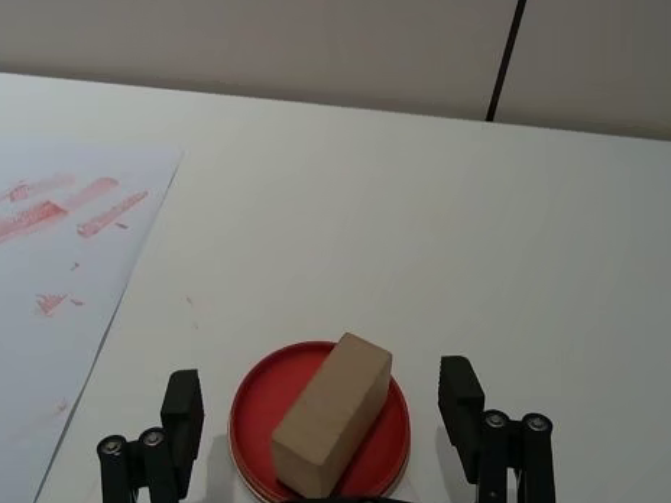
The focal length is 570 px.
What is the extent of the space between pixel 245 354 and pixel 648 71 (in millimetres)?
301

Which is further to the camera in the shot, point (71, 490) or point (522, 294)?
point (522, 294)

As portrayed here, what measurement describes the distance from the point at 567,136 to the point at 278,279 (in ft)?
0.69

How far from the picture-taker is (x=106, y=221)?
296 mm

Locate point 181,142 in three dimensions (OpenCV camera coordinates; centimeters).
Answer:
(-9.3, -6.6, 33.8)

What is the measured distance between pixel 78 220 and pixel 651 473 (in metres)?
0.29

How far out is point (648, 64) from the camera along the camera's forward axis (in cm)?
35.3

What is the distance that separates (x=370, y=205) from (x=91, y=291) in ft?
0.49

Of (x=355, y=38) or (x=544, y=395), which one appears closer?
(x=544, y=395)

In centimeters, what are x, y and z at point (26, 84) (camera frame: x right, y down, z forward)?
(-20.5, -11.1, 36.2)

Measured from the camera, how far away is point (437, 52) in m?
0.36

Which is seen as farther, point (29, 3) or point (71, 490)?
point (29, 3)

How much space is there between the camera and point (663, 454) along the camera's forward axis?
0.763 ft

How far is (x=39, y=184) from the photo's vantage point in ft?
1.02

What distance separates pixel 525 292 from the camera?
0.28 metres

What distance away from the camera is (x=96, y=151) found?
33.0 centimetres

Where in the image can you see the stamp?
[334, 412]

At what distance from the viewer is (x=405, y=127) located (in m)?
0.36
